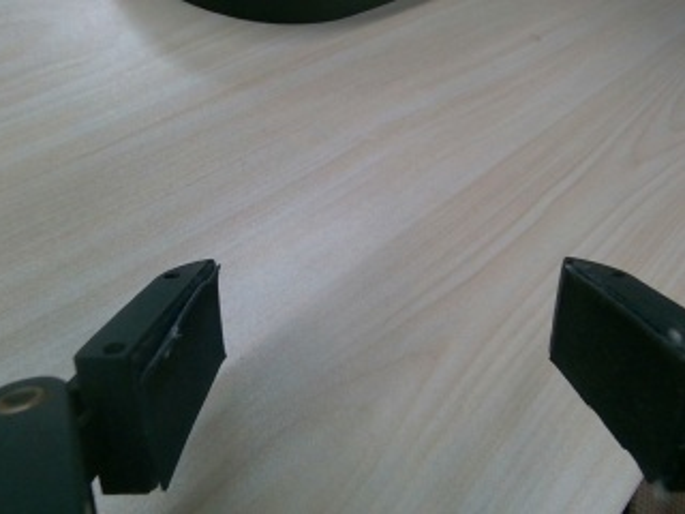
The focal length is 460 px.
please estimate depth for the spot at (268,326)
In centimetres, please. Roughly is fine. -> Around 14 cm.
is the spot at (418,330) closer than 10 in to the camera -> Yes.
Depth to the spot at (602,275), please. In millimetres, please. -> 87 mm, roughly.
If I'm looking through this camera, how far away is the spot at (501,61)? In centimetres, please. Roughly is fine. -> It's about 22 cm away.
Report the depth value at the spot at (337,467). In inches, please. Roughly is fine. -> It's 5 in away.
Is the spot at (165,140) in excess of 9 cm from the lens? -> Yes.
